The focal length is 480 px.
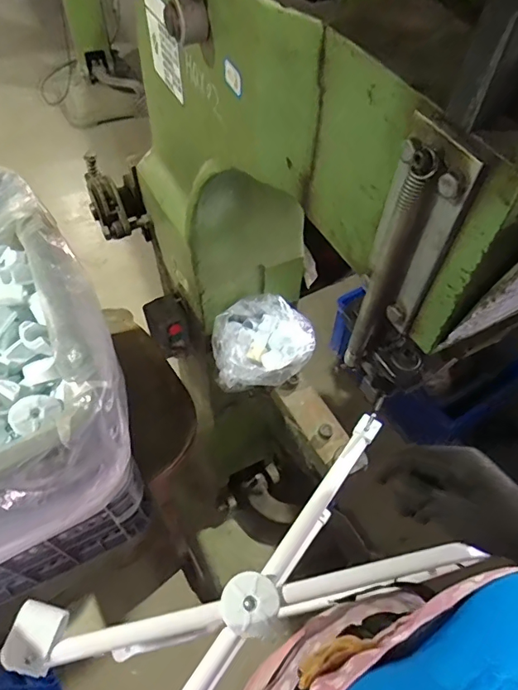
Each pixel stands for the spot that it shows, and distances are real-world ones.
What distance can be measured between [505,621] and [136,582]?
1.319 m

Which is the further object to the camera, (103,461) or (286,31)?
(103,461)

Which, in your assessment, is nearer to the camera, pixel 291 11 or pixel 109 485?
pixel 291 11

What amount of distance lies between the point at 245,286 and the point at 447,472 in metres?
0.356

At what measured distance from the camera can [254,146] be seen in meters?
0.346

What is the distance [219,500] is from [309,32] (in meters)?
1.270

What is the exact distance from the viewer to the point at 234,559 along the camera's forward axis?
1332mm

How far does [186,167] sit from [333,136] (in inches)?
11.88

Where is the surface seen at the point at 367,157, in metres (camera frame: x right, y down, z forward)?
(0.058, -0.100, 0.255)

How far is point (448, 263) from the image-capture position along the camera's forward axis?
0.744 ft

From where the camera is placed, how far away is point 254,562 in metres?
1.338

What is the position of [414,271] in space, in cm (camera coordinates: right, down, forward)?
(8.0, -3.8, 24.6)

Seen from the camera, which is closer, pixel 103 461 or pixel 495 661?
pixel 495 661

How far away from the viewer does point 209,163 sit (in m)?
0.449

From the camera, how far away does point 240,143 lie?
365 millimetres

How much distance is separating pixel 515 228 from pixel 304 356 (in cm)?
46.8

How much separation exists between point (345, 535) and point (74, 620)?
2.489ft

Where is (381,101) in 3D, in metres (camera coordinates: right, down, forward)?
(0.058, -0.116, 0.228)

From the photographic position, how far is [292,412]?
62.2cm

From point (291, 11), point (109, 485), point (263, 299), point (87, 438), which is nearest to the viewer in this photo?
point (291, 11)

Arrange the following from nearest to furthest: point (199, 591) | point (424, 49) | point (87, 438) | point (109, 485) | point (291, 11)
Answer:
point (424, 49)
point (291, 11)
point (87, 438)
point (109, 485)
point (199, 591)

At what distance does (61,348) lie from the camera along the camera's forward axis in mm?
478

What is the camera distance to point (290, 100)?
11.32 inches
